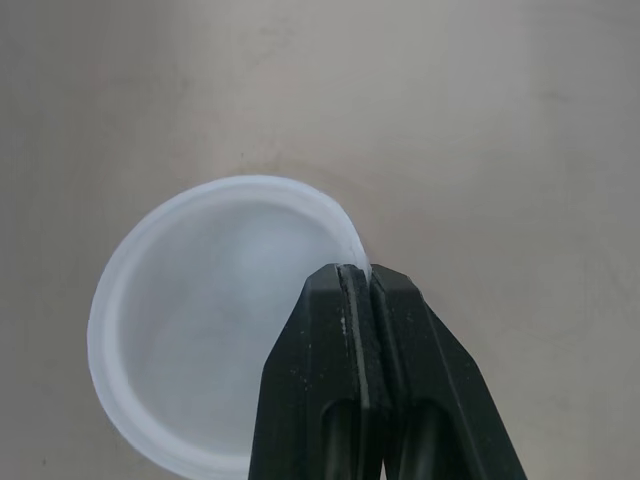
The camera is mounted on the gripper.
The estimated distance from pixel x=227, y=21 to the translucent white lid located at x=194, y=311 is 9.1 centimeters.
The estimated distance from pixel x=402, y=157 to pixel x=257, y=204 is 4.8 centimeters.
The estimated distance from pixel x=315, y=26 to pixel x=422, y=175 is 5.9 centimeters.
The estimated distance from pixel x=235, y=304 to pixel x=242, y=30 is 8.6 centimeters.
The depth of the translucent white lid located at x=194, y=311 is 10.3 centimeters.
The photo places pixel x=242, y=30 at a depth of 12.4 centimeters.
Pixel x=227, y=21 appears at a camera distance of 12.4 centimeters.
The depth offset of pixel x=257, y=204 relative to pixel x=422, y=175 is -2.2 centimeters.
